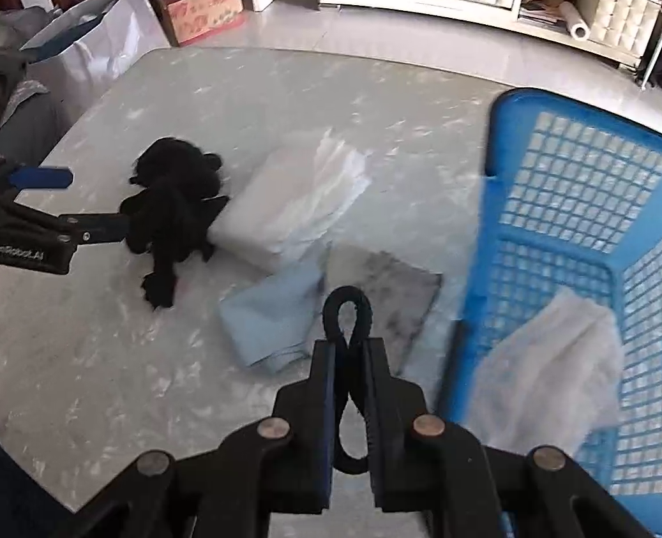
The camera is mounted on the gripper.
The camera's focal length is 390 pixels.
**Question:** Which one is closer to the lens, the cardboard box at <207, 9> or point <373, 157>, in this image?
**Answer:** Point <373, 157>

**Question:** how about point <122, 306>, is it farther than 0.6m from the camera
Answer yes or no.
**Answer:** No

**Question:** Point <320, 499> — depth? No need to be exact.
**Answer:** About 0.06m

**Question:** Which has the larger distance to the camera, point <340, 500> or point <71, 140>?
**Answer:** Point <71, 140>

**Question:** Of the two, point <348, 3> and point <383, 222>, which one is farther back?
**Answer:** Point <348, 3>

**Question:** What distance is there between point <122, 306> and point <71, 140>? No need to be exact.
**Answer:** About 0.31m

